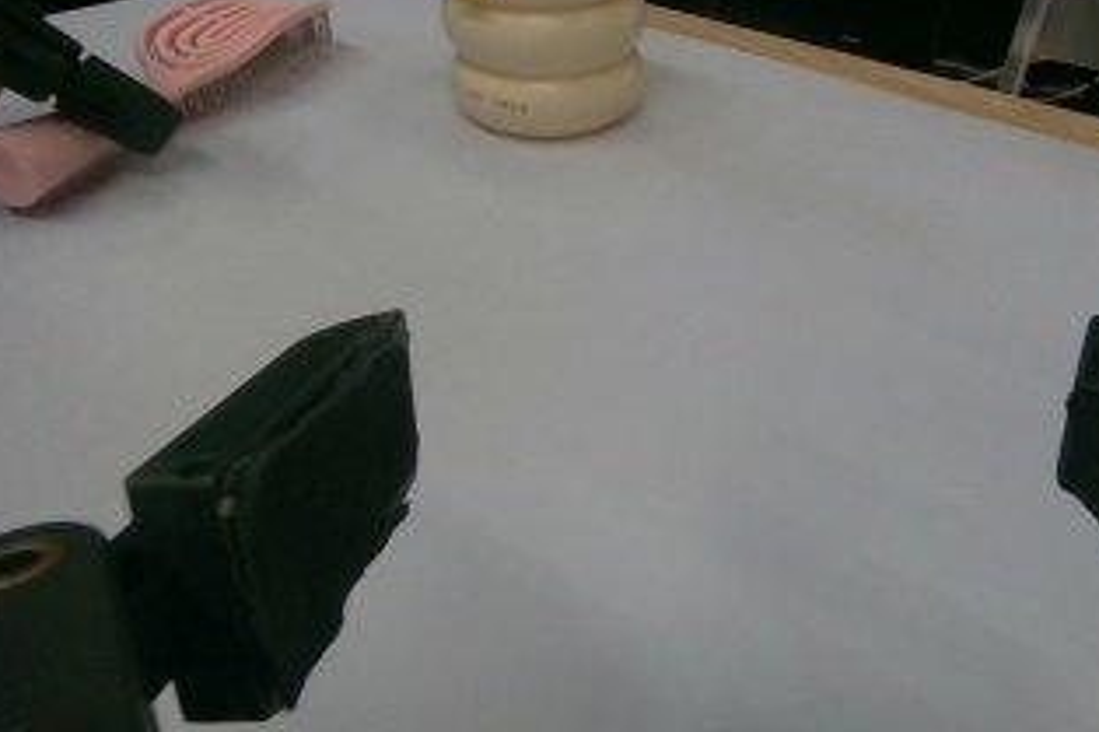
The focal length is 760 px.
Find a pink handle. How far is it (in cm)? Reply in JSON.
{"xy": [26, 162], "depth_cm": 30.0}
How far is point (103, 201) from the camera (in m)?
0.329
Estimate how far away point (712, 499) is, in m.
0.216
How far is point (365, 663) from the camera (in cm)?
17.6
